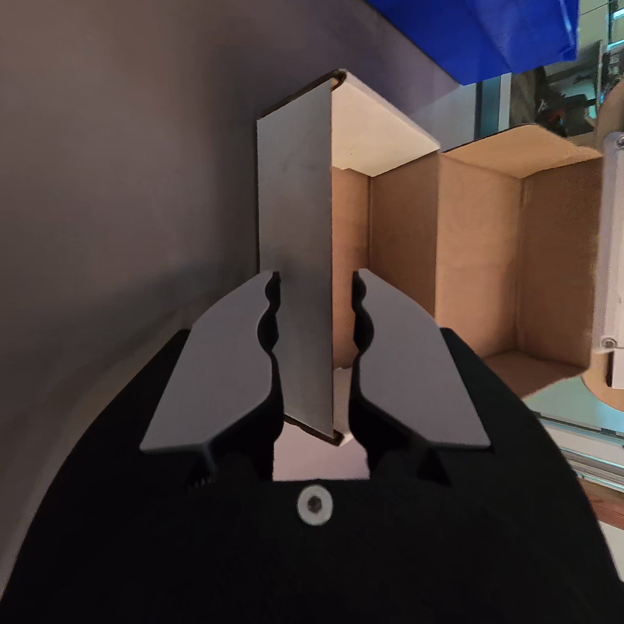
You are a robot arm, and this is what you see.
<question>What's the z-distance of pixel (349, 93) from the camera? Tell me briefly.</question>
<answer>Somewhere near 0.121 m.</answer>
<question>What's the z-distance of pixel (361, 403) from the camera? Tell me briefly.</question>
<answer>Somewhere near 0.073 m.</answer>
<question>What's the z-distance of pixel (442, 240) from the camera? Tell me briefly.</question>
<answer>Somewhere near 0.197 m.</answer>
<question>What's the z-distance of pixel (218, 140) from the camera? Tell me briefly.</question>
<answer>Somewhere near 0.140 m.</answer>
